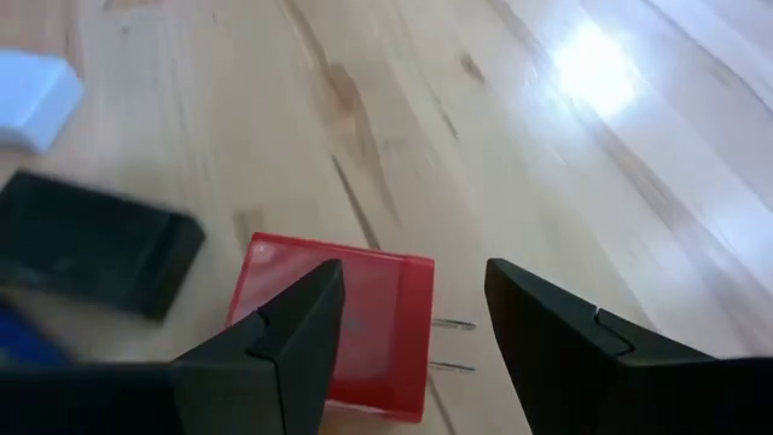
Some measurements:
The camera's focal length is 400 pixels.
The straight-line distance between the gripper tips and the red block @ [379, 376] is 2.9 cm.
